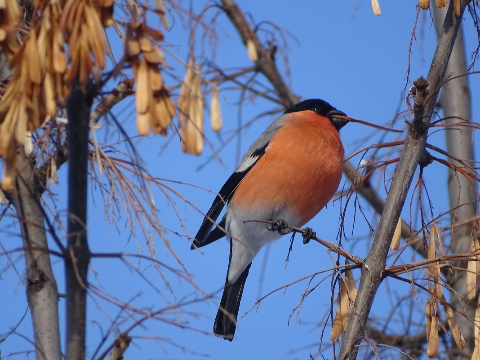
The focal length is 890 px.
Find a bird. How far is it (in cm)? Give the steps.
Pixel: (273, 193)
Edges: (213, 333), (326, 103)
Span in pixels = sqrt((326 - 213)^2 + (333 - 103)^2) = 256 px
Real span ≈ 14.5 cm
Distance = focal length * real span / span in pixels = 890 * 14.5 / 256 = 50.4 cm
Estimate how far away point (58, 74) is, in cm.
29.0
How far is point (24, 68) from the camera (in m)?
0.291
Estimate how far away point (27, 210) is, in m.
0.341
